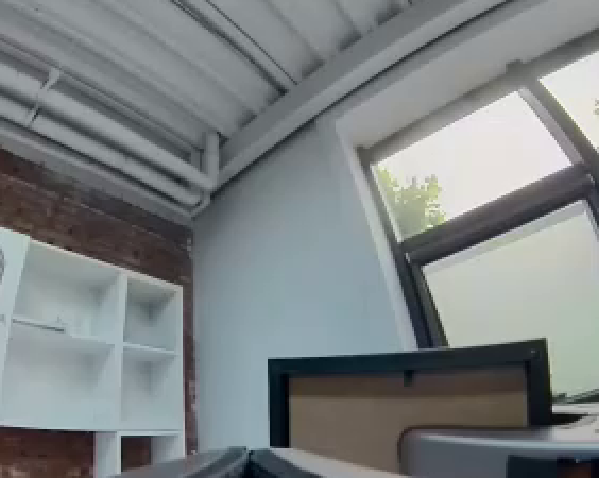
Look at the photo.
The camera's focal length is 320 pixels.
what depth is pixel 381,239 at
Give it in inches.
I'd estimate 53.7 in.
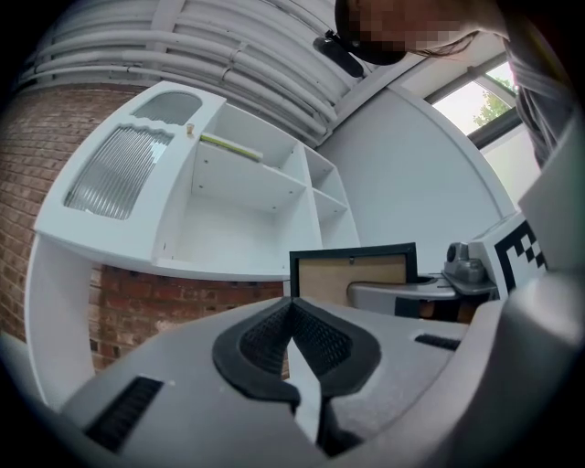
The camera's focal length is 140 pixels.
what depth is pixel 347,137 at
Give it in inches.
I'd estimate 44.9 in.
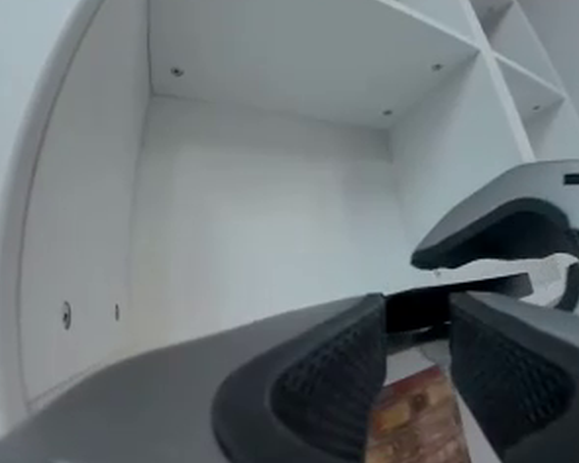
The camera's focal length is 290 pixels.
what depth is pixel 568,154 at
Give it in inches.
I'd estimate 14.5 in.
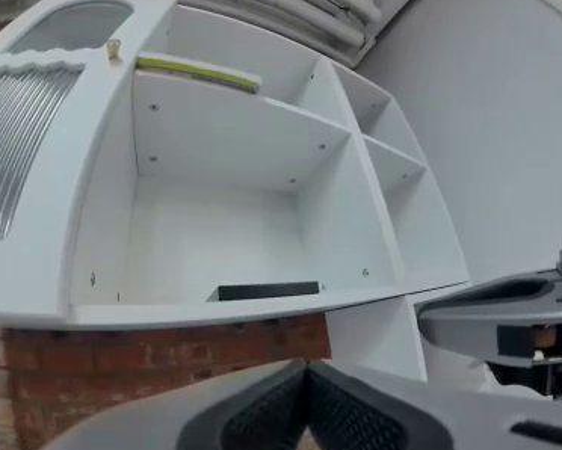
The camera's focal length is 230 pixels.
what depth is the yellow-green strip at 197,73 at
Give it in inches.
I'd estimate 11.9 in.
